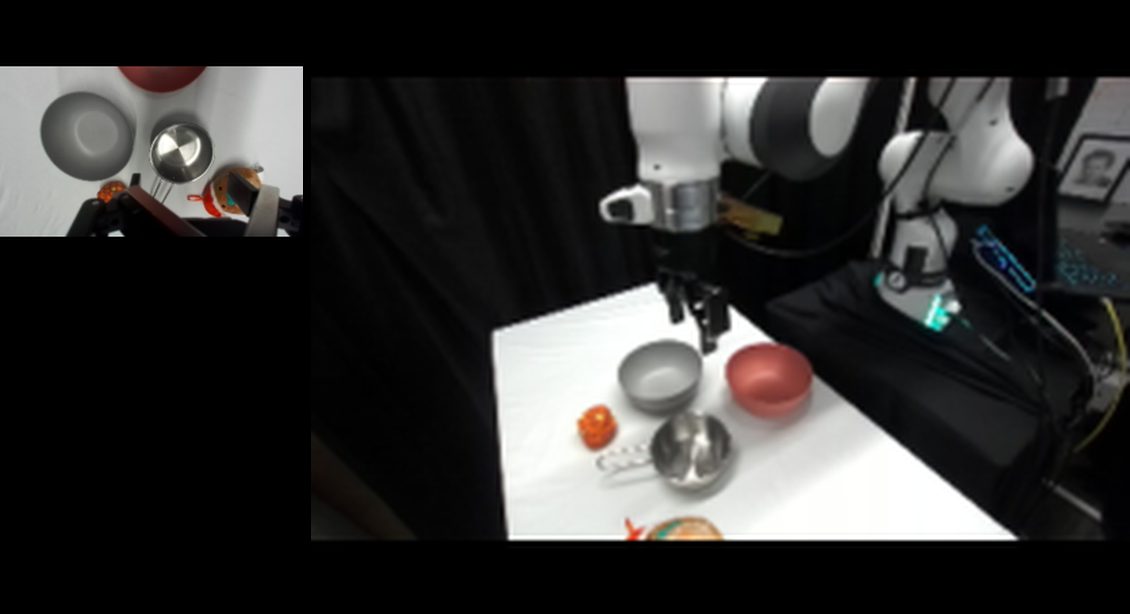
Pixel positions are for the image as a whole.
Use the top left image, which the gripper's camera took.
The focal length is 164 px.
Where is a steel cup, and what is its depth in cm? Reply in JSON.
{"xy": [180, 153], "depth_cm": 38.0}
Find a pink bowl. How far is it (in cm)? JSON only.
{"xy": [161, 76], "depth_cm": 32.4}
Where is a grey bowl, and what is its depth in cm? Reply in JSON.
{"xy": [87, 135], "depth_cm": 36.5}
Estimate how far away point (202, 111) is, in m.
0.355
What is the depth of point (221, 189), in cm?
35.6
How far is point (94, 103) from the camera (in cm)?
33.0
